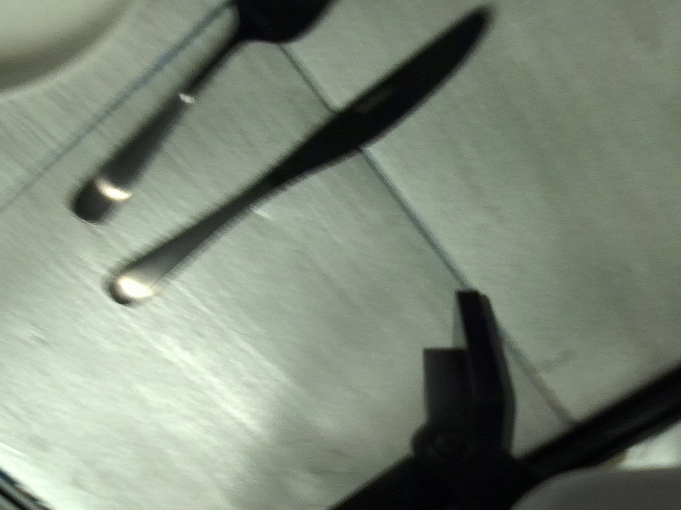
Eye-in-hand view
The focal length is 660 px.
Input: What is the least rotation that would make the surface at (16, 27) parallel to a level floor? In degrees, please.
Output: 3
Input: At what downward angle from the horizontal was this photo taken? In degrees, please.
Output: 68
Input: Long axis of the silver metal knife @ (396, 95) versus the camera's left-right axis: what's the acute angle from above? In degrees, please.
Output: 37
